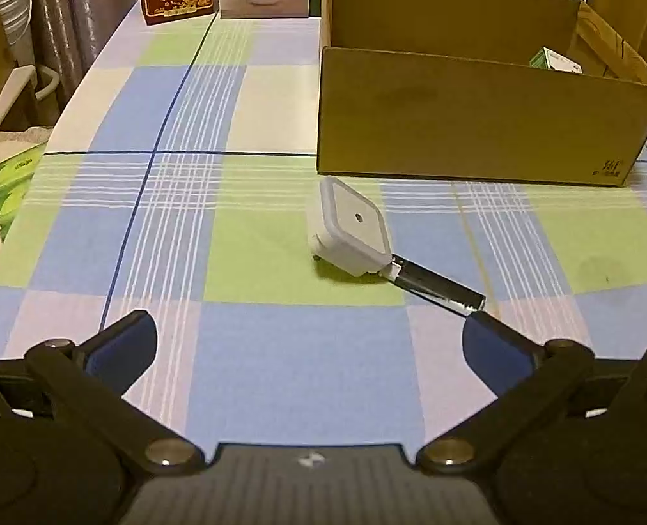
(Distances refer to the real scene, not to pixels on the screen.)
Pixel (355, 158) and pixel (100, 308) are 9.8 inches apart.
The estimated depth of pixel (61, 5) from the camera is 51.1 inches.
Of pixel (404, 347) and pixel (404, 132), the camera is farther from pixel (404, 132).
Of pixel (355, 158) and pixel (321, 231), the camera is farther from pixel (355, 158).
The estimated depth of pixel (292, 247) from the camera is 14.8 inches.
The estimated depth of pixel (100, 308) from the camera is 12.8 inches.
